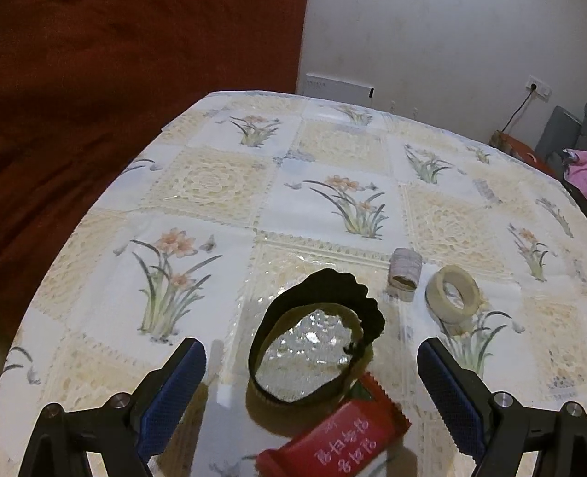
Question: Depth reading at the red packet near (335, 449)?
Answer: ~0.096 metres

Question: From where the camera stands, is the tablecloth near (201, 186) or the spot at (265, 143) closer?
Answer: The tablecloth near (201, 186)

Question: Which one is more in the foreground, the spot at (399, 37) or the spot at (436, 447)?
Answer: The spot at (436, 447)

Question: What's the camera-distance offset of the spot at (525, 136) beyond the spot at (502, 334)?
Answer: ~1.085 metres

Question: Estimate depth: the spot at (373, 234).
Answer: ~0.202 metres

Question: Report the depth value at the spot at (260, 26).
Answer: ~0.816 metres

